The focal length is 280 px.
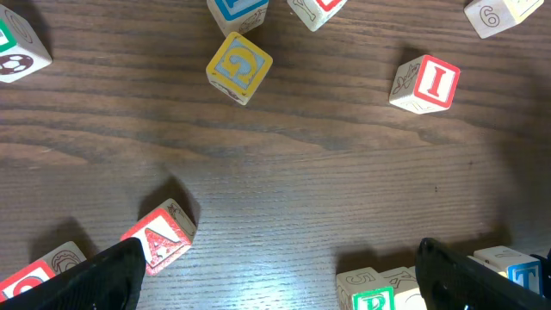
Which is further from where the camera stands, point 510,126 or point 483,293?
point 510,126

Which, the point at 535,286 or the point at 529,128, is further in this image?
the point at 529,128

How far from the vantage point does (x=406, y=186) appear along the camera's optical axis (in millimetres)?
221

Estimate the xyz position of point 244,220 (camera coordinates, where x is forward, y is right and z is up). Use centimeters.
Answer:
(20.0, -2.4, -4.6)

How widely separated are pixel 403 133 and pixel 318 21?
0.348 ft

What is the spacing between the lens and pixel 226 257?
0.653 ft

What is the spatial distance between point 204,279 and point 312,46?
184mm

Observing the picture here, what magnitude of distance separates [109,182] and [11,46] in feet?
0.293

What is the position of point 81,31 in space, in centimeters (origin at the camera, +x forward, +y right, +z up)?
(17.9, -12.7, 8.0)

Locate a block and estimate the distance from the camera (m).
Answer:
[159, 237], 0.161 m

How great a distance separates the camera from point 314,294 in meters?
0.211

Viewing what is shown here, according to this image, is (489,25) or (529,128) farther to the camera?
(529,128)

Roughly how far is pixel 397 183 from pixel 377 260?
0.204ft

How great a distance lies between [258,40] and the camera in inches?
7.80

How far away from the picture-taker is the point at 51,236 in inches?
7.06

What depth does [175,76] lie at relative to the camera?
0.621ft

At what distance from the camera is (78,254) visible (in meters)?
0.178

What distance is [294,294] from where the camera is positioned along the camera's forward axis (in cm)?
20.8
